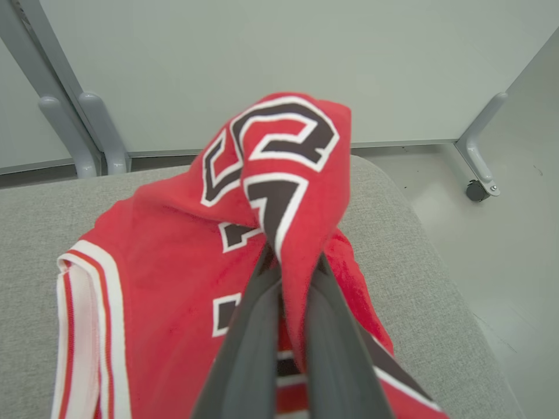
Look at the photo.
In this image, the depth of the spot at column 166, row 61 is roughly 523 mm.
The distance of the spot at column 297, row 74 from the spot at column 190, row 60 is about 217 mm.
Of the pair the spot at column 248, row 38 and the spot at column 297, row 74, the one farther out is the spot at column 297, row 74.
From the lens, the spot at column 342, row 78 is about 630 mm away.
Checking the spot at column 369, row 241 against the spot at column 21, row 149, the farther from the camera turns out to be the spot at column 21, row 149.
